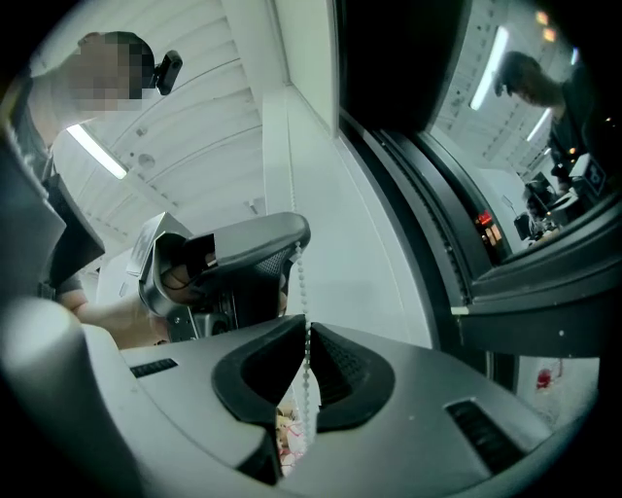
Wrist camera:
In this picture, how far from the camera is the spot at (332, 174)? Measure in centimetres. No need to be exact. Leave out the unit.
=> 32
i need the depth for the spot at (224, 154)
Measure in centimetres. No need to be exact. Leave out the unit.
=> 134
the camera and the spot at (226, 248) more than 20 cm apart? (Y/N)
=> N
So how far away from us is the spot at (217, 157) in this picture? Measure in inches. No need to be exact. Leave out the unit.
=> 53
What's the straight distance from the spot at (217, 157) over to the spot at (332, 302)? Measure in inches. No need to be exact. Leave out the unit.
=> 74
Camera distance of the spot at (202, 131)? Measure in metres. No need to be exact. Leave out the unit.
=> 1.02
